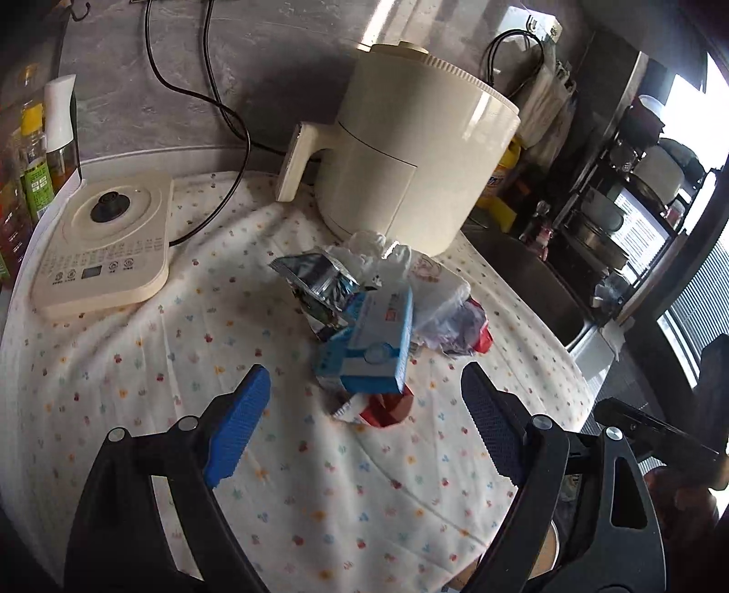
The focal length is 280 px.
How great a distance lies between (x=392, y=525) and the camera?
15.4cm

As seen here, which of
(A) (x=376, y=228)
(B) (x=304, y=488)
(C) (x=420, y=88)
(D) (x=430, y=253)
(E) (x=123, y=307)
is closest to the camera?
(B) (x=304, y=488)

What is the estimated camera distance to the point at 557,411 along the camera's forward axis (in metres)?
0.280

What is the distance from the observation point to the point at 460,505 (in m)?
0.177

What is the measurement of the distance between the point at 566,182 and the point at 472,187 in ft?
1.817

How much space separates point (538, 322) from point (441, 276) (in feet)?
0.790

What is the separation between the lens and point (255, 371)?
0.105m

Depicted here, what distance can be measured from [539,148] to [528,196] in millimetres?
147

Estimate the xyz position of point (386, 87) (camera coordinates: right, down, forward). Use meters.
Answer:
(0.023, -0.212, 0.234)

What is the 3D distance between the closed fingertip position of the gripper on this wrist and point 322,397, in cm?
9.7

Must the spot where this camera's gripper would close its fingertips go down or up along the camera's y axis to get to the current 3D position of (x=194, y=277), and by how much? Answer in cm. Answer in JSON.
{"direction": "up", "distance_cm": 4.9}

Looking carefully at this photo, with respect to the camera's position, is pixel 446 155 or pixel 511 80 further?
pixel 511 80

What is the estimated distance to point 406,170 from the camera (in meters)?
0.275

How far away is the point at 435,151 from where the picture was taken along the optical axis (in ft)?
0.861

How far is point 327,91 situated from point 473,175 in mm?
276

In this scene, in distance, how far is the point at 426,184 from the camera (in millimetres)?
291

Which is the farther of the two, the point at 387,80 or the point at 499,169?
the point at 499,169

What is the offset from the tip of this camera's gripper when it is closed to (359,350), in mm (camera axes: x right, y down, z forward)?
(-3, 9, 81)

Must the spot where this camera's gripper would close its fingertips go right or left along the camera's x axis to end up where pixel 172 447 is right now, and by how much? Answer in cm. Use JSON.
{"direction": "left", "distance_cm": 5.5}

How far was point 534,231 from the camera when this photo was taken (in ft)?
1.918

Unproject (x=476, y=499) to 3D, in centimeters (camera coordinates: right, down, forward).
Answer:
(9.9, 18.2, 18.3)

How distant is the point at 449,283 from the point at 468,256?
0.749 ft

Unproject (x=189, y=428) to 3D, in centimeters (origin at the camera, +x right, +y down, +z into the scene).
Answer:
(-5.4, 4.2, 6.7)

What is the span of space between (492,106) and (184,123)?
16.45 inches

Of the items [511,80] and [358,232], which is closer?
[358,232]

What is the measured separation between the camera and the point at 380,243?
313 mm

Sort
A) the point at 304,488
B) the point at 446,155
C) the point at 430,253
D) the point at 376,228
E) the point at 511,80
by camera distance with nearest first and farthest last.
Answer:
the point at 304,488
the point at 446,155
the point at 376,228
the point at 430,253
the point at 511,80
